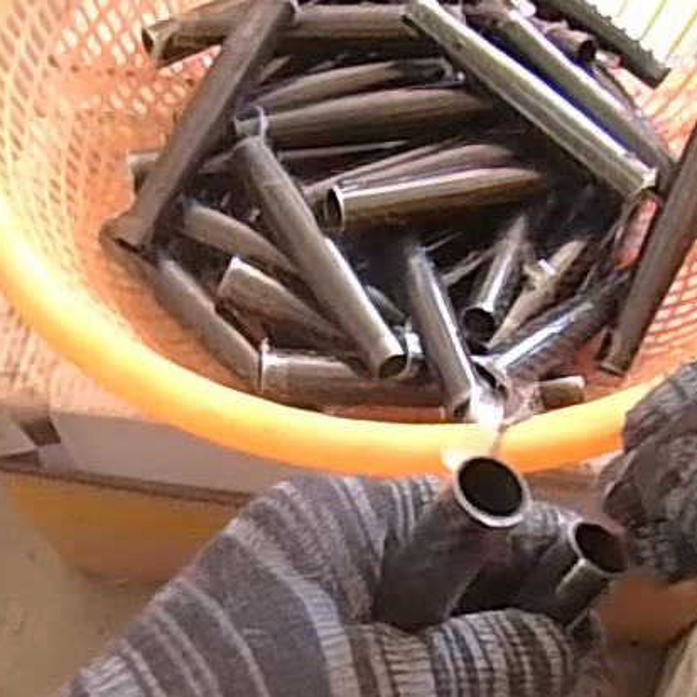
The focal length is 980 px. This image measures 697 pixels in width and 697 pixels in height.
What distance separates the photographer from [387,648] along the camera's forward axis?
0.220 m

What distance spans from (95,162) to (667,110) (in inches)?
12.52

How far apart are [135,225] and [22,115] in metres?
0.076

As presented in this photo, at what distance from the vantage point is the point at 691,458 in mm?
218

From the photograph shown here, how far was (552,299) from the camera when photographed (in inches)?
18.45

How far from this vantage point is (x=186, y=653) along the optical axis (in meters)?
0.214

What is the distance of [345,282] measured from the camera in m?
0.435

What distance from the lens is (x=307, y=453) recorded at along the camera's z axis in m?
0.340

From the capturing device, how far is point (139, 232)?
0.465 metres

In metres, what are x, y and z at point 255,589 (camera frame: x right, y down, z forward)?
(-0.021, 0.055, 0.220)

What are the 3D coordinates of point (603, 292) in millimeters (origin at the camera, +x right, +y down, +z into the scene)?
(122, -26, 467)

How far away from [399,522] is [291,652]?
0.041 meters

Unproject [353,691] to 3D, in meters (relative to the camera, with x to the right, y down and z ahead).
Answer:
(0.001, 0.075, 0.211)

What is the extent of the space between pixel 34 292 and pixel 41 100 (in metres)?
0.162

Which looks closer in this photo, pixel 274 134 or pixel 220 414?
pixel 220 414

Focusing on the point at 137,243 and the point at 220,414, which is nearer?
the point at 220,414

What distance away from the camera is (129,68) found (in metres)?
0.550

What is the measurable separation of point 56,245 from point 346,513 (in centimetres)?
27.9

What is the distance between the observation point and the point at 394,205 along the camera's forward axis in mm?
459

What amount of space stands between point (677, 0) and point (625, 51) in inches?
1.43
